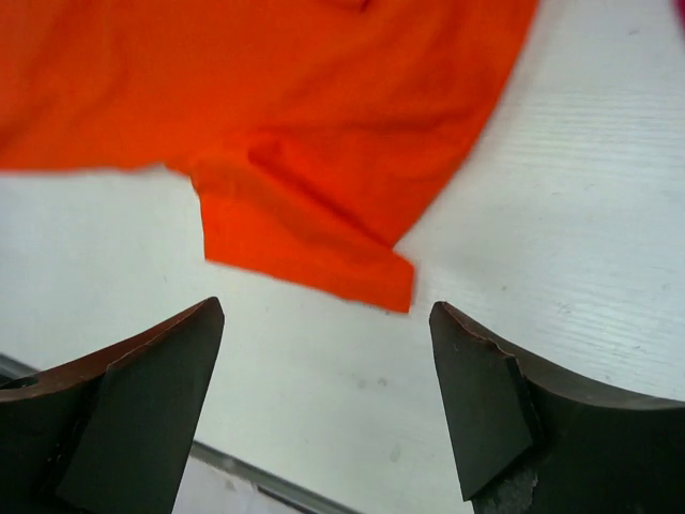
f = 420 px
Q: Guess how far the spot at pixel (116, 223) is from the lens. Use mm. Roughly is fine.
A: ~358mm
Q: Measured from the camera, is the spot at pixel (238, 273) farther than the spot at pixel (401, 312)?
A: yes
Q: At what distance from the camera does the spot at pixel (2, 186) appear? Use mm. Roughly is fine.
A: ~412mm
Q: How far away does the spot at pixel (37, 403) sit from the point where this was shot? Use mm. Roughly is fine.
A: ~60mm
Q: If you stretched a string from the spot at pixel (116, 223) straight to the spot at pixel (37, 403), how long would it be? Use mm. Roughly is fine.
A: ~337mm
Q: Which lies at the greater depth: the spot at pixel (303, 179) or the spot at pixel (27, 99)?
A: the spot at pixel (27, 99)
